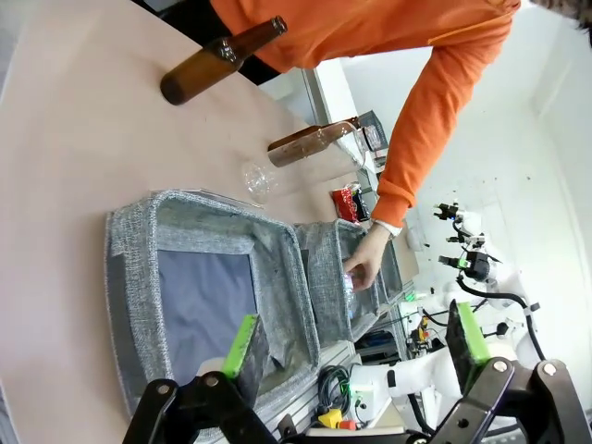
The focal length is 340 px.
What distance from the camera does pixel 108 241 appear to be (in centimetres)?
27.8

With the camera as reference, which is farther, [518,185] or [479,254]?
[518,185]

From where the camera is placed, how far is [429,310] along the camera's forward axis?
210.8cm

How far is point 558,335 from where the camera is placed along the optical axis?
8.267 ft

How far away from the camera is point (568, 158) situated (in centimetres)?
240.4

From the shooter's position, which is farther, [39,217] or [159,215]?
[159,215]

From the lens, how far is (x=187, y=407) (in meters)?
0.086

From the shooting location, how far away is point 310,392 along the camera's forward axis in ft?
2.676

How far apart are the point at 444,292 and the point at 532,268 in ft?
4.661

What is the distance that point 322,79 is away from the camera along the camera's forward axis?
125.2 cm

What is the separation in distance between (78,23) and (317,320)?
22.46 inches

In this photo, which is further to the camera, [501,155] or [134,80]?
[501,155]

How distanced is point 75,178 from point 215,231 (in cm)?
19.7

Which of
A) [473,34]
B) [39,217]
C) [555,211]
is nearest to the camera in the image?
[39,217]

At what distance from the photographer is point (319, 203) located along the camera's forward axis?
2.793ft

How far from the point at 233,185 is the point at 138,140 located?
191 mm

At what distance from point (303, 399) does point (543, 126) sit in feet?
11.299

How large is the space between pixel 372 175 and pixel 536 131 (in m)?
2.146

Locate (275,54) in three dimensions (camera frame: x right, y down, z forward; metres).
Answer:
(-0.047, -0.385, 0.679)

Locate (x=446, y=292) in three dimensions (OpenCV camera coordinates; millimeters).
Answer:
(1017, 445, 2096)

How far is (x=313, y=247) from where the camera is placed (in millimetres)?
564

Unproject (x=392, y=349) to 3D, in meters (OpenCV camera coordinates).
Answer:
(0.691, 0.877, 2.238)

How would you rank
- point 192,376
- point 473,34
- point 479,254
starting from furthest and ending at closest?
point 479,254 > point 473,34 > point 192,376
